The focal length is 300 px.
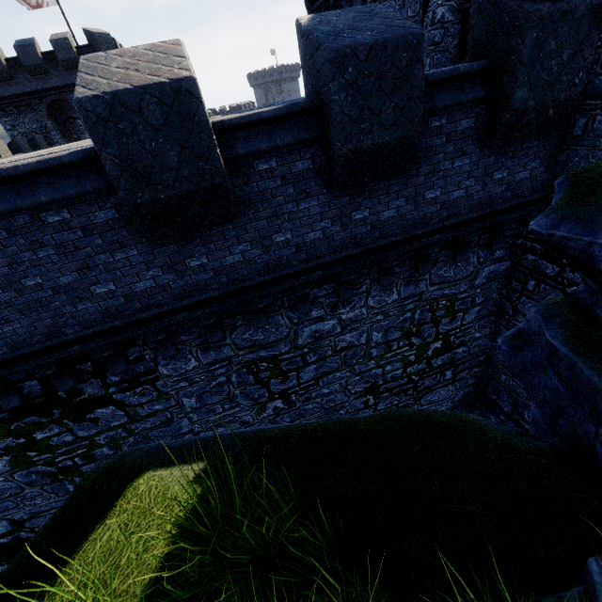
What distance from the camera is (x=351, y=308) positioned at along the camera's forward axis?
724cm

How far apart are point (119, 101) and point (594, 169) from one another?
5837mm

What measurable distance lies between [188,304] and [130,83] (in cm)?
320

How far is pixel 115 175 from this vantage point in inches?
146

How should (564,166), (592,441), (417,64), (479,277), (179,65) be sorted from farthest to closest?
(479,277) > (564,166) > (417,64) > (179,65) > (592,441)

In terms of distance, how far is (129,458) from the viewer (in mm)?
3479

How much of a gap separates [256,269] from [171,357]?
2.88m

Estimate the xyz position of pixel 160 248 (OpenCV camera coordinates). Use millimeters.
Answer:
(-2245, -833, 4805)

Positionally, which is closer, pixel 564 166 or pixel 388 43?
pixel 388 43

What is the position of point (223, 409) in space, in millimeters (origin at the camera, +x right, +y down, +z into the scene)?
(-2000, 2800, 7758)

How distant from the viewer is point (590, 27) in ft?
14.6

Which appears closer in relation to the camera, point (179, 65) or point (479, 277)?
point (179, 65)

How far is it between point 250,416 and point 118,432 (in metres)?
3.15

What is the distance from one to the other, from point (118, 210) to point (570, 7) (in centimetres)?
701

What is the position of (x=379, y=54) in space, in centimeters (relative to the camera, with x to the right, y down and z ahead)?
(101, -316, 385)

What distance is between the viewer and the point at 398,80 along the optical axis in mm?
4070

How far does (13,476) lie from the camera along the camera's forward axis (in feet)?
22.7

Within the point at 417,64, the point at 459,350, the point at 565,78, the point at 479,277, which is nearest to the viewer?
the point at 417,64

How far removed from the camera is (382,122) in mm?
4289

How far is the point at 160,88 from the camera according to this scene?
3.42 meters

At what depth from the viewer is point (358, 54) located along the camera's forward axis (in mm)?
3791

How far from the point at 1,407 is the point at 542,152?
1183 cm

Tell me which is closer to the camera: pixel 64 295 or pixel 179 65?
pixel 179 65
